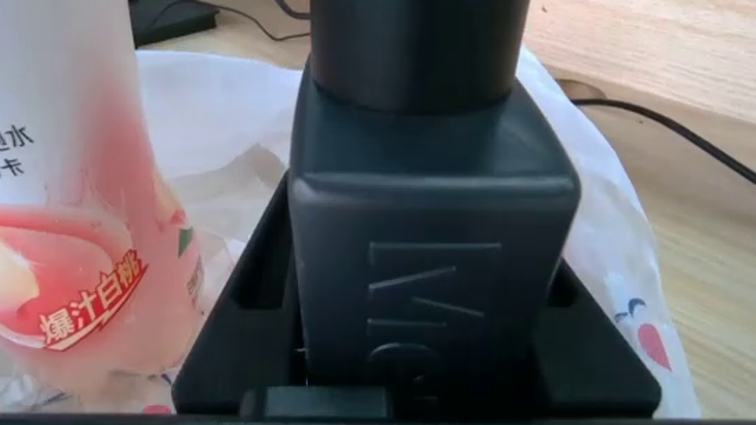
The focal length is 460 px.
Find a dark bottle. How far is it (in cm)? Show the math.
Pixel: (433, 184)
Edge pixels: (293, 168), (573, 168)
Size in the image = 573 - 293 = 280 px
Physical size: about 3.5 cm
Distance from the camera = focal length * physical size / size in the image = 460 * 3.5 / 280 = 5.8 cm
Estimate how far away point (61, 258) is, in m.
0.13
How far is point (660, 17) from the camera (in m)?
0.34
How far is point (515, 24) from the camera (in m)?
0.06
